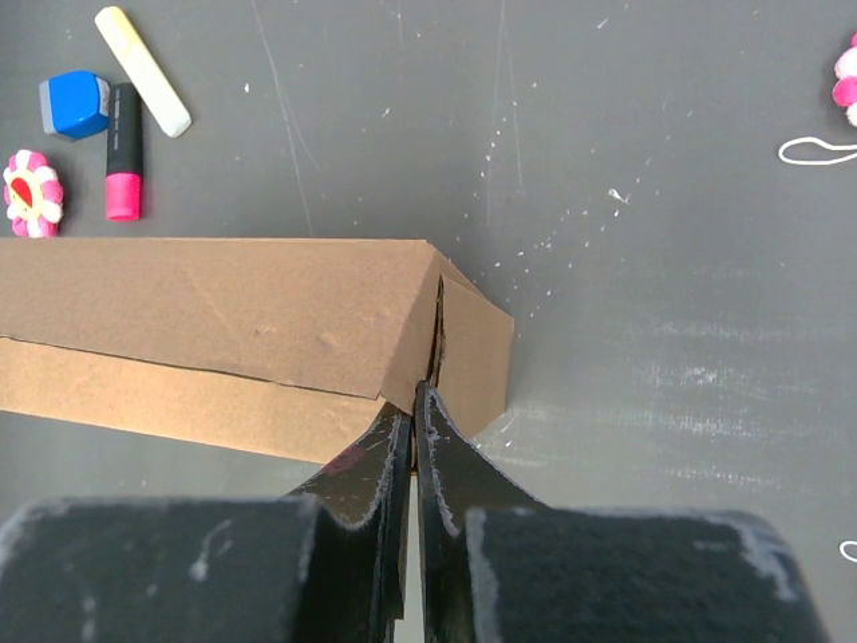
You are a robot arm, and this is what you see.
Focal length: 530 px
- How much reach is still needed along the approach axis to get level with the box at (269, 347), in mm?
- 11 mm.
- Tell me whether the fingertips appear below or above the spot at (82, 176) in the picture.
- Below.
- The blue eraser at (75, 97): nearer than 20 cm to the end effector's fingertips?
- No.
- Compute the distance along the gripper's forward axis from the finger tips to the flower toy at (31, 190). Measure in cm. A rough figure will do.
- 26 cm.
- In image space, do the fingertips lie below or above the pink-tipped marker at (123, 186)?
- Below.
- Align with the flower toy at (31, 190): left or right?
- Left.
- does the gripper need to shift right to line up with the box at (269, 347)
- No.
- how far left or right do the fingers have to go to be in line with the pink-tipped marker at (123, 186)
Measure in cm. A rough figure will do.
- 22 cm left.
